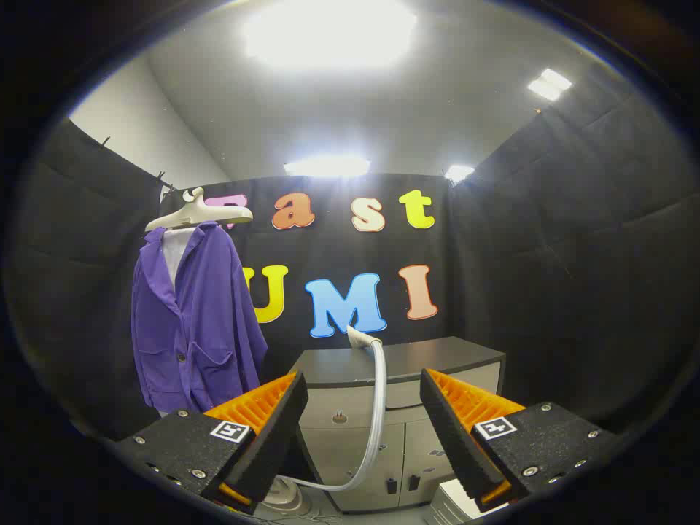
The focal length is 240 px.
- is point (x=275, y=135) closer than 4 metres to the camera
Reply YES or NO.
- YES
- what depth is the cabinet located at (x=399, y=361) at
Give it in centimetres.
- 52.0 centimetres
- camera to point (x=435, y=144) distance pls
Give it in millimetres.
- 2533 millimetres
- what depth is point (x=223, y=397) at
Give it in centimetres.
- 40.1 centimetres
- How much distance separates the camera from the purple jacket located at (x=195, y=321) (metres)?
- 0.457 metres
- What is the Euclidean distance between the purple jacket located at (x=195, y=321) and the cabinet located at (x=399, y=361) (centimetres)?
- 49.9 centimetres
